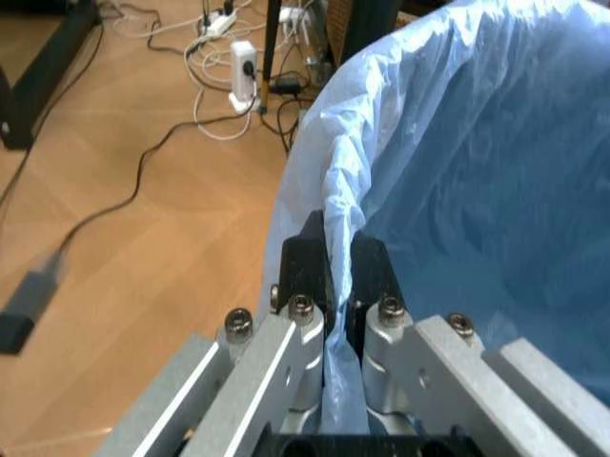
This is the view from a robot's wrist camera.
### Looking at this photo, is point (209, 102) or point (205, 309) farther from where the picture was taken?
Point (209, 102).

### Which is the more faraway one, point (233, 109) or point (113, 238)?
Point (233, 109).

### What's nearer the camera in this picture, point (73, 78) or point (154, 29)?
Point (73, 78).

